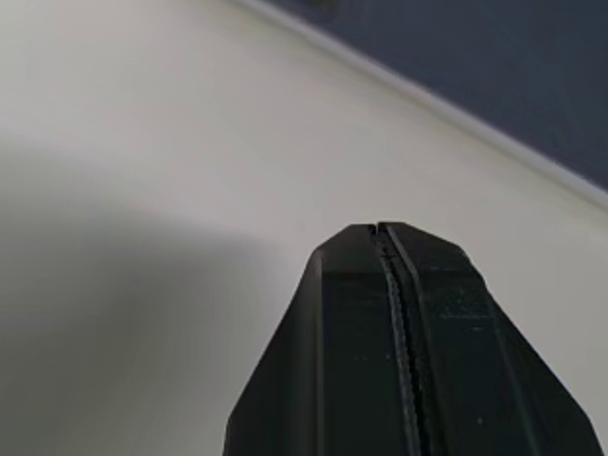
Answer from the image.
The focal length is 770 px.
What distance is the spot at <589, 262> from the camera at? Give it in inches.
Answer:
6.1
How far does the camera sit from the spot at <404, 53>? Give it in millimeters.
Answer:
149
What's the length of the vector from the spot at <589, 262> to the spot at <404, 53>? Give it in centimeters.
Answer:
5.6
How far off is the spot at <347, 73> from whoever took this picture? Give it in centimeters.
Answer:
16.1
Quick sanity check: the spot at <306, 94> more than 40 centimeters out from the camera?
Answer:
nope
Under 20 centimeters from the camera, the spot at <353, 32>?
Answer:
yep
